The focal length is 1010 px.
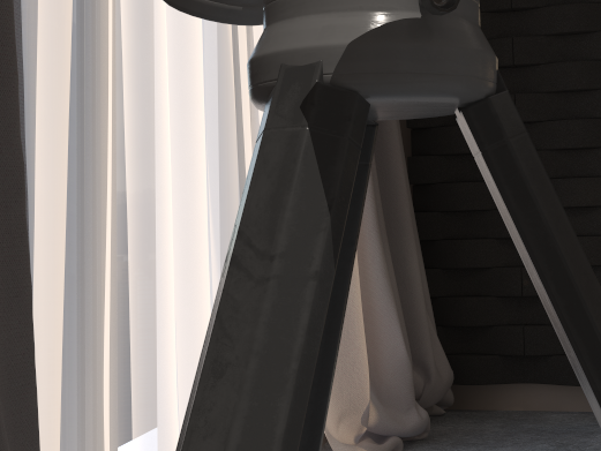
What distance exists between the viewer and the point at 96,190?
1625 mm

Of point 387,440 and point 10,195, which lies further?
point 387,440

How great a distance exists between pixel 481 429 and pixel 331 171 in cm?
303

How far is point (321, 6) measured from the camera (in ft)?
1.24

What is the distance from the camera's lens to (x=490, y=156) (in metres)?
0.39

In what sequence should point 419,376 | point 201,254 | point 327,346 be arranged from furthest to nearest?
point 419,376
point 201,254
point 327,346

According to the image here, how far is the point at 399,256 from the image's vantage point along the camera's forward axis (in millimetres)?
3305

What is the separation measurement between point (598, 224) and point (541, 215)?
3078 millimetres

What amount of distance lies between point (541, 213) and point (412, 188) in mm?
3295

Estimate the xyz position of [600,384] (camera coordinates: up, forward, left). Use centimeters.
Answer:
(-6, 39, -12)

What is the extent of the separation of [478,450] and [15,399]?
2143 millimetres

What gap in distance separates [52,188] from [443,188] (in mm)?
2239

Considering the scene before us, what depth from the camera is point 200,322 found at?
76.5 inches

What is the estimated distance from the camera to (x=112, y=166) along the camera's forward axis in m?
1.73

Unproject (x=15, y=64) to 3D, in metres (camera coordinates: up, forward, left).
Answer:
(0.17, 1.09, 0.29)

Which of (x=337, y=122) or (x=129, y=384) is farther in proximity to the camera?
(x=129, y=384)

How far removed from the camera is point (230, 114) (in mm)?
2114

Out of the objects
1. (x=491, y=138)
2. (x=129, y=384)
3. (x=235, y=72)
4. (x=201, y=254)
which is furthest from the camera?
(x=235, y=72)

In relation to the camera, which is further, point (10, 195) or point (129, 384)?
point (129, 384)

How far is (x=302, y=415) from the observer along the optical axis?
341 millimetres

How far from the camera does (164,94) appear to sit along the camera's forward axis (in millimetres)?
1768

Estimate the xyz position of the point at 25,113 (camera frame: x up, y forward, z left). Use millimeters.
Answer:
(152, 1429, 360)

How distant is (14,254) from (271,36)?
73cm
